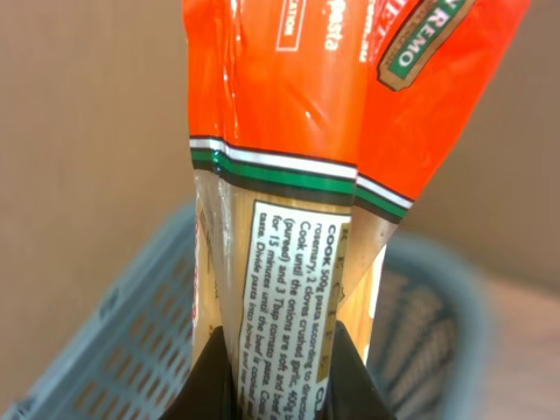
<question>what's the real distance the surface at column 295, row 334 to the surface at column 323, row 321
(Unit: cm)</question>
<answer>0.5 cm.</answer>
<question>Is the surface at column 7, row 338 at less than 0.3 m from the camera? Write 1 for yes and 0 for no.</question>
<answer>0</answer>
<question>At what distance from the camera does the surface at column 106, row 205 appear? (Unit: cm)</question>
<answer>47.2 cm.</answer>
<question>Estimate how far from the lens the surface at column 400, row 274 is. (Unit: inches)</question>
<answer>13.6 in.</answer>
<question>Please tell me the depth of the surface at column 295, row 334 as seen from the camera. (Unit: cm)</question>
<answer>6.1 cm.</answer>
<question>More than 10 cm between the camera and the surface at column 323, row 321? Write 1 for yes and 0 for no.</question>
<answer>0</answer>
